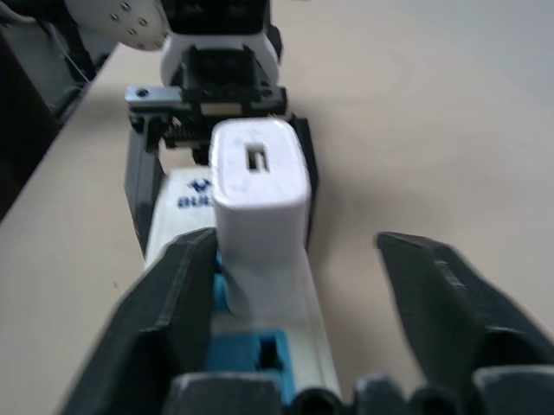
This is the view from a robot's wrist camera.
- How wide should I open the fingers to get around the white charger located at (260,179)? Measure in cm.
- Around 2.5 centimetres, I'd say.
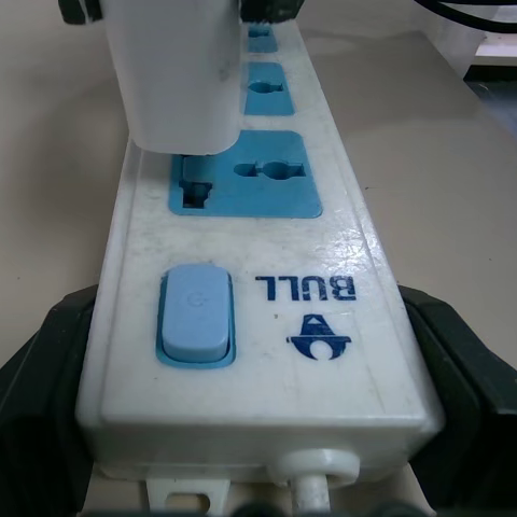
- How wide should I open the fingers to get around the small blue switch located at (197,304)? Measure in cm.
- Around 1.1 centimetres, I'd say.
